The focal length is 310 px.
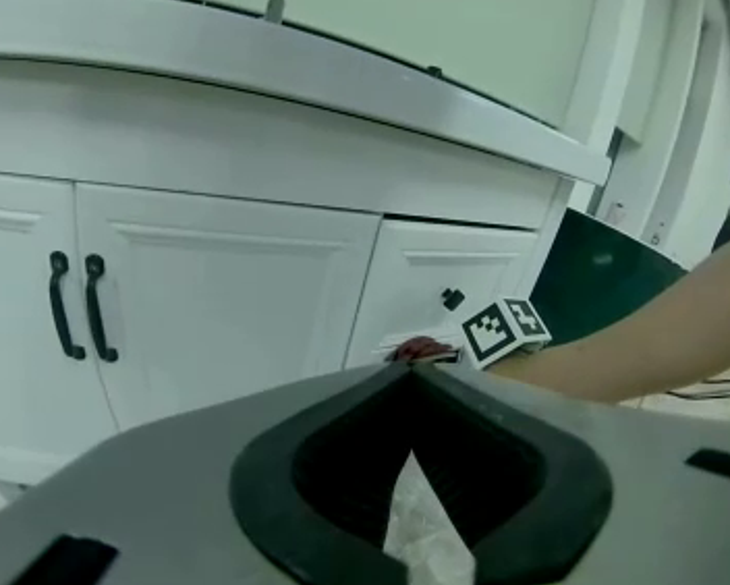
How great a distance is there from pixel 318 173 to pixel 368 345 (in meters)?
0.239

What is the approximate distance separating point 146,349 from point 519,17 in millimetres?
1384

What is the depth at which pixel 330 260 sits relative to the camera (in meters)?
0.326

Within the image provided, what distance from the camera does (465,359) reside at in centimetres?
35.8

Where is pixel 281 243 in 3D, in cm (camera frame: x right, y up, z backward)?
(-8.1, 4.5, -29.5)

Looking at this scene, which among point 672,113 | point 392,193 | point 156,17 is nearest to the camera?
point 156,17

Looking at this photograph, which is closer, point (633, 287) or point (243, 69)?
point (243, 69)

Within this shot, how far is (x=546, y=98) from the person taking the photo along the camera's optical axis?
3.297 feet

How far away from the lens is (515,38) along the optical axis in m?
0.809

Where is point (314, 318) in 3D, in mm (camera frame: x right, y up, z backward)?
(-57, -30, -361)

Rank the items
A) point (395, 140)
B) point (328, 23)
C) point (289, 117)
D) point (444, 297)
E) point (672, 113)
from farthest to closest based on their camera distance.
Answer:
point (672, 113)
point (328, 23)
point (444, 297)
point (395, 140)
point (289, 117)

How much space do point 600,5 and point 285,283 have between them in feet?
5.675

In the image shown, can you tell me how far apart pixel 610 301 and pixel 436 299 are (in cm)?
40.6

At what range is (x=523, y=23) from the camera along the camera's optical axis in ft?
2.567

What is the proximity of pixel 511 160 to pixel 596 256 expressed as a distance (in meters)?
0.363

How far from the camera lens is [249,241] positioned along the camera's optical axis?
0.282m

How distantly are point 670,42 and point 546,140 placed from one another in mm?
2439

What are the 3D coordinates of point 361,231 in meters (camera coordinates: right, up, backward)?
(-0.004, 0.063, -0.320)

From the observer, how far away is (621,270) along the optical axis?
1.660ft

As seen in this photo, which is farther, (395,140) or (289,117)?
(395,140)

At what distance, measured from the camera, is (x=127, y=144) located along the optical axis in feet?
0.645

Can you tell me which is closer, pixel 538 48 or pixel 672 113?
pixel 538 48

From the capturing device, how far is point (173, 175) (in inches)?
8.83
